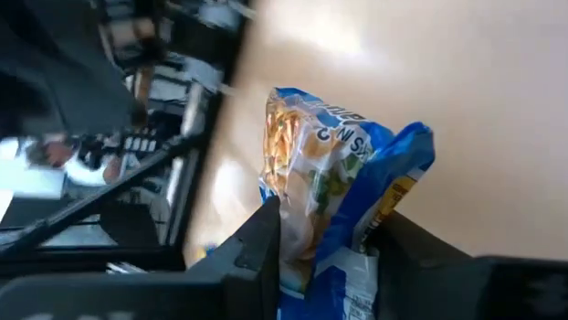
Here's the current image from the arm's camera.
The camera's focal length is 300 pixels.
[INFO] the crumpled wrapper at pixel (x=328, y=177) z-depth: 7.2 cm.
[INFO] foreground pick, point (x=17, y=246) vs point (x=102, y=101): Point (x=102, y=101).
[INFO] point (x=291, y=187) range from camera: 8.3 cm.
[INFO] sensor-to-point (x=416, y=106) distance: 16.8 cm.
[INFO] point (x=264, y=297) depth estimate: 6.1 cm.
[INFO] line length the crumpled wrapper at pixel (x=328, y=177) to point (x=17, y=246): 49.4 cm.
